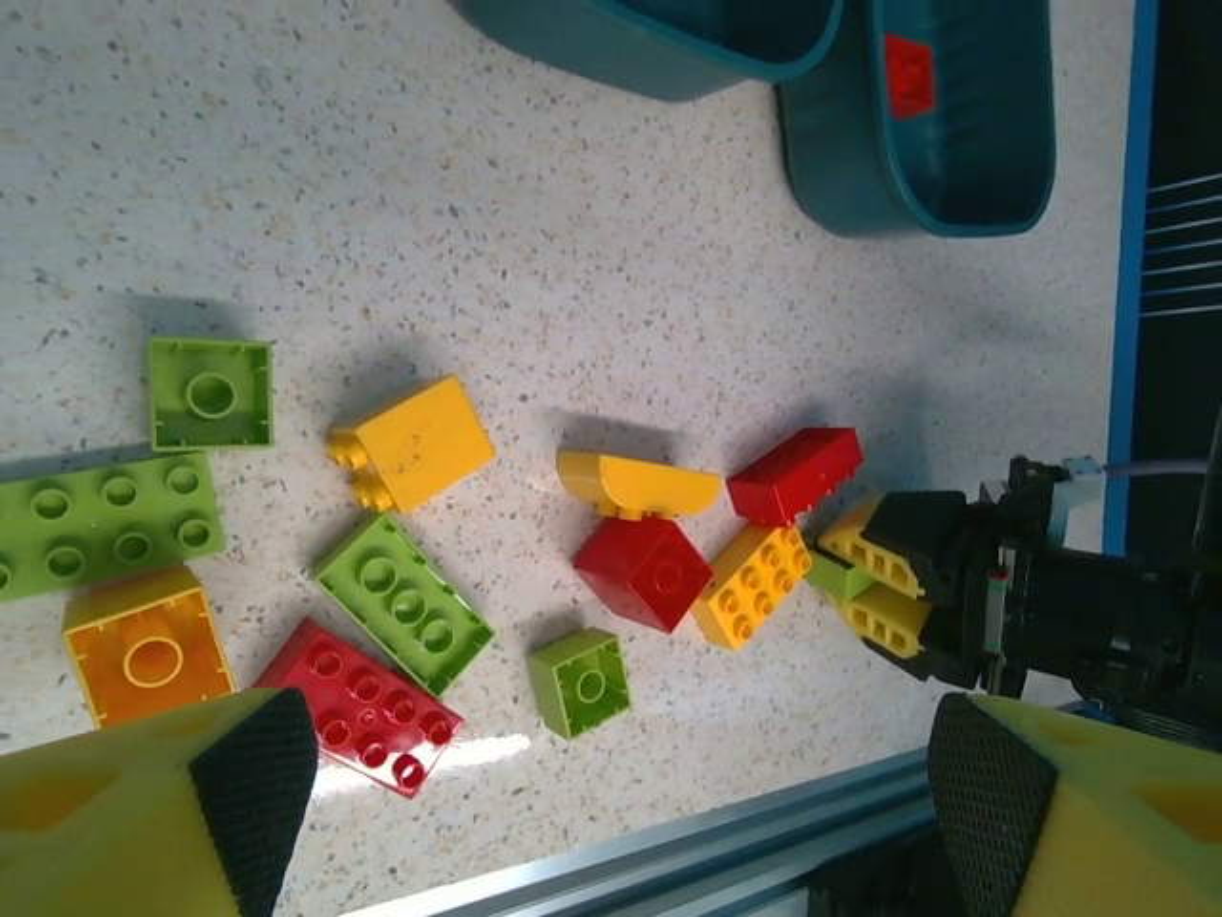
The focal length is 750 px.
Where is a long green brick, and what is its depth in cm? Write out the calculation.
Pixel: (121, 520)
Edges: (91, 468), (114, 578)
Size in the image = sqrt((114 - 91)**2 + (578 - 468)**2) = 112 px
Real size ~ 3.2 cm
Depth = focal length * real size / size in the image = 750 * 3.2 / 112 = 21.4 cm
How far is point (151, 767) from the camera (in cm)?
6.8
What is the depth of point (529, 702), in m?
0.301
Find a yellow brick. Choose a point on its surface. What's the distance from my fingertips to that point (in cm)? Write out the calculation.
Where the fingertips would meet: at (620, 730), depth ~ 9.3 cm
Yellow brick: at (625, 488), depth ~ 28.6 cm
Forward = object depth - fingertip depth = 28.6 - 9.3 = 19.3 cm
Right of the fingertips ~ 0.4 cm
Down from the fingertips ~ -2.3 cm
Distance = sqrt(forward**2 + right**2 + down**2) = sqrt(19.3**2 + 0.4**2 + (-2.3)**2) = 19.4 cm
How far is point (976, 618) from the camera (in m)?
0.318
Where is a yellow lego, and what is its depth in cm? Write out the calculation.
Pixel: (422, 444)
Edges: (353, 478), (476, 417)
Size in the image = sqrt((476 - 353)**2 + (478 - 417)**2) = 137 px
Real size ~ 4.6 cm
Depth = focal length * real size / size in the image = 750 * 4.6 / 137 = 25.2 cm
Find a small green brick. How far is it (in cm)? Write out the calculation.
Pixel: (579, 677)
Edges: (565, 638), (597, 725)
Size in the image = sqrt((597 - 565)**2 + (725 - 638)**2) = 93 px
Real size ~ 3.6 cm
Depth = focal length * real size / size in the image = 750 * 3.6 / 93 = 29.0 cm
